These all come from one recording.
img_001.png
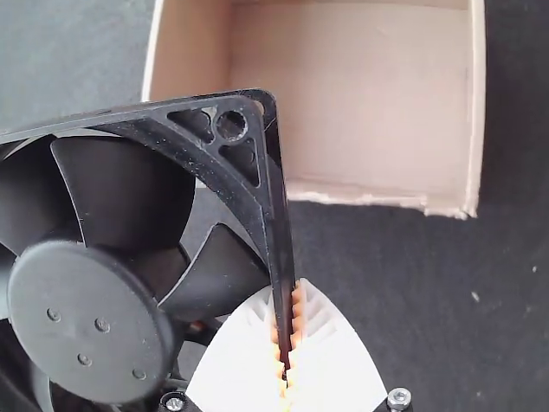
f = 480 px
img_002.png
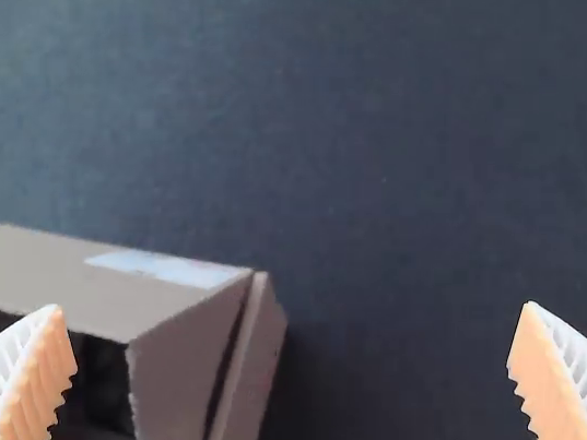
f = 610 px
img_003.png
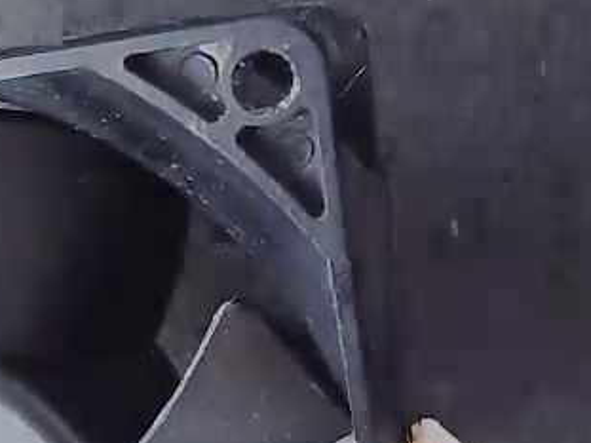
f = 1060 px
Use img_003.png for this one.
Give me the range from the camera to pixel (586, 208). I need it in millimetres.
Roughly 159 millimetres.
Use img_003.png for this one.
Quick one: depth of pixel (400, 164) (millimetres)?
About 164 millimetres from the camera.
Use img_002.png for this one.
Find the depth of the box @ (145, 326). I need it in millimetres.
Depth: 198 millimetres.
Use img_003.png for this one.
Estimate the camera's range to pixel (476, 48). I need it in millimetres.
I'd estimate 157 millimetres.
